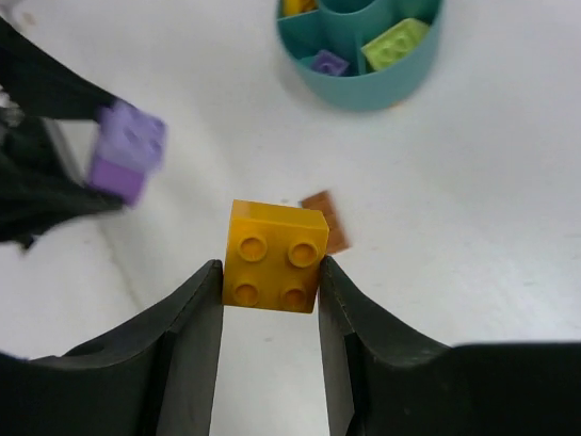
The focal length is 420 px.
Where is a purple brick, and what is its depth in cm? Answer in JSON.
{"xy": [328, 63], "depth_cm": 40.7}
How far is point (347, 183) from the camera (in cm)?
43.2
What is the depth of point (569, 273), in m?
0.36
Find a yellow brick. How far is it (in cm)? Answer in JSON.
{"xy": [276, 242], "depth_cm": 13.6}
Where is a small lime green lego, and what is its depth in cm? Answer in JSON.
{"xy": [394, 44], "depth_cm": 35.7}
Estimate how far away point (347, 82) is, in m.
0.36
